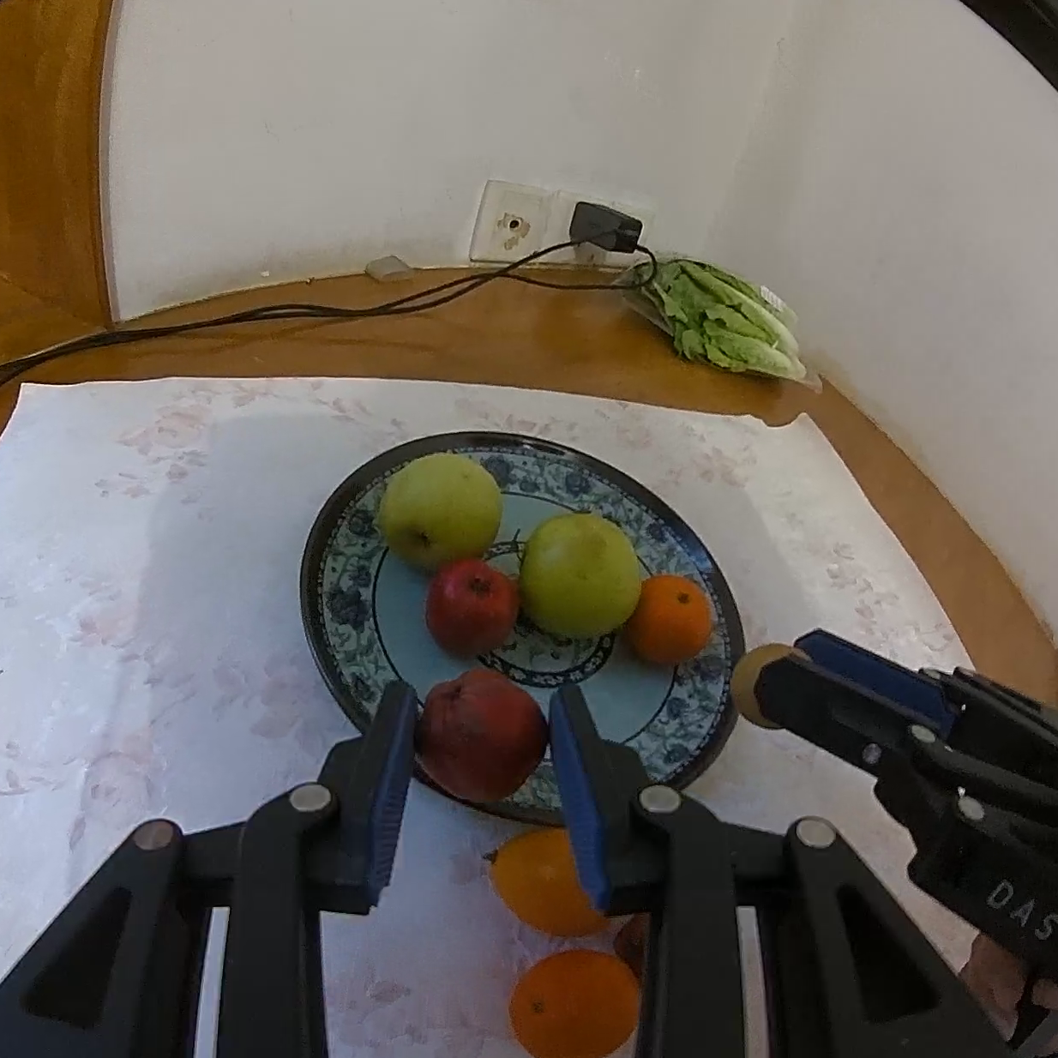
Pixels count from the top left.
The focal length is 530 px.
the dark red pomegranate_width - 3.1 cm.
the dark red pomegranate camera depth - 11.2 cm.
